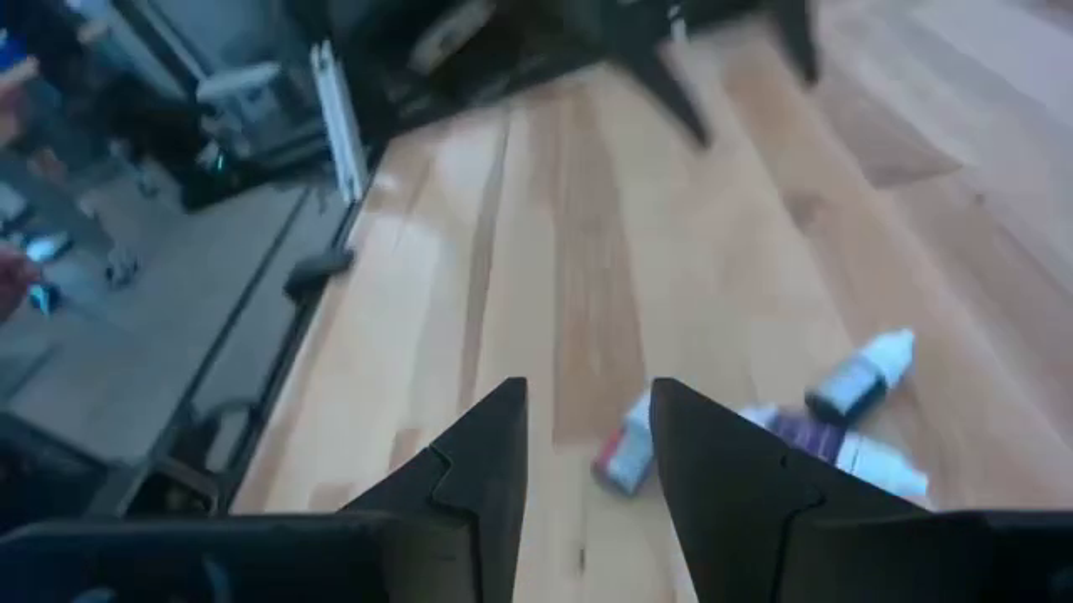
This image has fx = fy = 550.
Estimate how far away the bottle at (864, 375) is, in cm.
18.7
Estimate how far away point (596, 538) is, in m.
0.21
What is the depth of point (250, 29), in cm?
171.8
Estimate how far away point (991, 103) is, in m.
0.29
